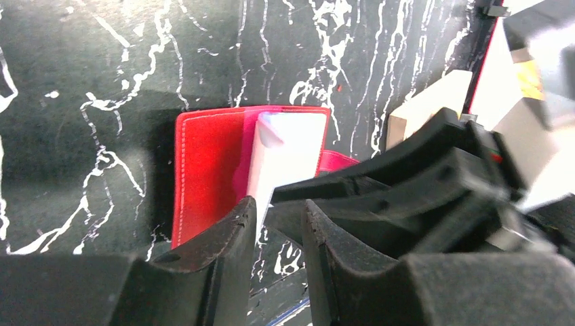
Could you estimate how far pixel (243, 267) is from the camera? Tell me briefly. From the lens, pixel (243, 267) is about 9.6 centimetres away.
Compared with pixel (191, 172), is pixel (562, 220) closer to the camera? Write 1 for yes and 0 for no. 1
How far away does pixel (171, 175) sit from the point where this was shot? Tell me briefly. From the lens, pixel (171, 175) is about 19.4 centimetres away.
